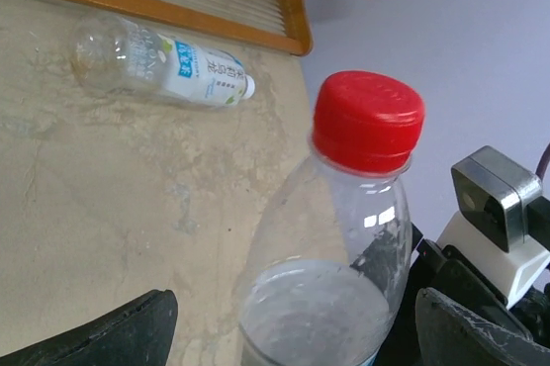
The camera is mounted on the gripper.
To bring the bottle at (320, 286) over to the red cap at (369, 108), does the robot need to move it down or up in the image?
up

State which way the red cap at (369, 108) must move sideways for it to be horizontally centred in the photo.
left

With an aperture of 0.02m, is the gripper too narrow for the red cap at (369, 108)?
yep

